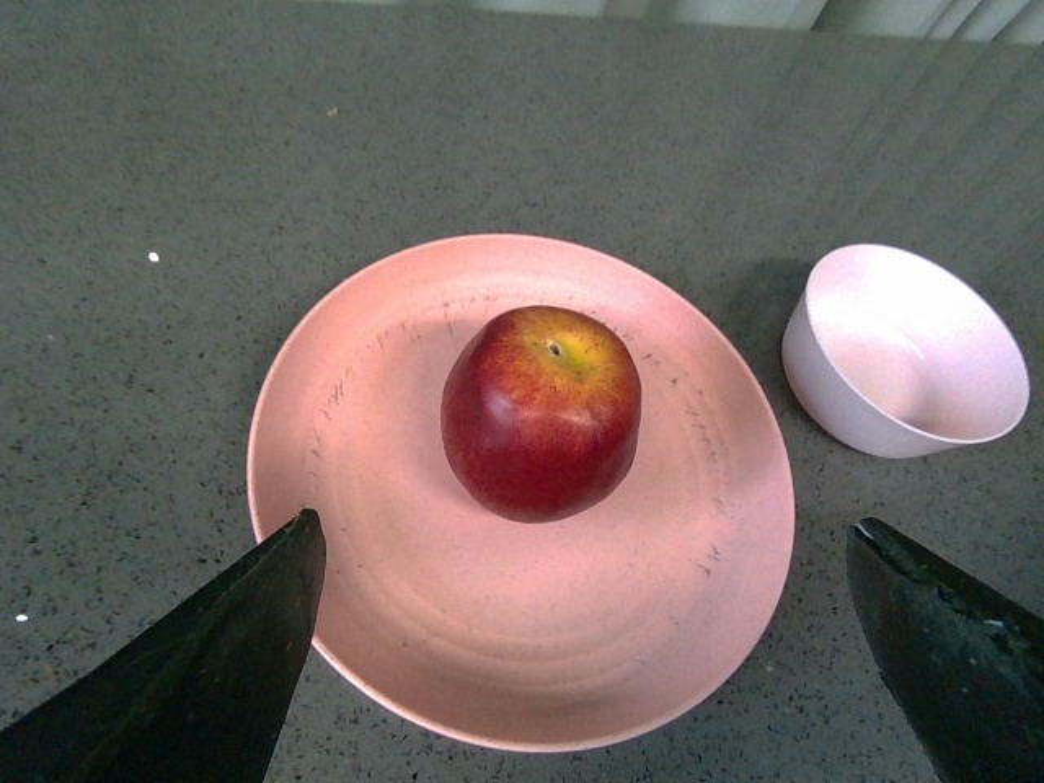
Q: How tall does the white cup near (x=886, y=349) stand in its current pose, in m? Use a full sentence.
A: The white cup near (x=886, y=349) stands 0.046 meters high.
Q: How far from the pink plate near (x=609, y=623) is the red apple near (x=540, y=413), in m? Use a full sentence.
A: The 3D distance between the red apple near (x=540, y=413) and the pink plate near (x=609, y=623) comes to 0.094 meters.
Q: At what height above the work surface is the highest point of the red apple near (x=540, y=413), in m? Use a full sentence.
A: The top of the red apple near (x=540, y=413) is 0.072 meters above the work surface.
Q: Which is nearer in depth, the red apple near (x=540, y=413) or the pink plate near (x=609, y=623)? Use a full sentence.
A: The red apple near (x=540, y=413) and the pink plate near (x=609, y=623) differ in depth, and the closer of them is the red apple.
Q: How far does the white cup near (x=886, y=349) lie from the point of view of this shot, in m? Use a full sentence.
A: In this image, the depth of the white cup near (x=886, y=349) is roughly 0.363 meters.
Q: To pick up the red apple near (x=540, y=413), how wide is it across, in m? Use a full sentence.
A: For the red apple near (x=540, y=413), the width is 0.074 meters.
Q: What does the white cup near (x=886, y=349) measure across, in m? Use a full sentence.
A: To grasp the white cup near (x=886, y=349), the gripper must open about 0.112 meters.
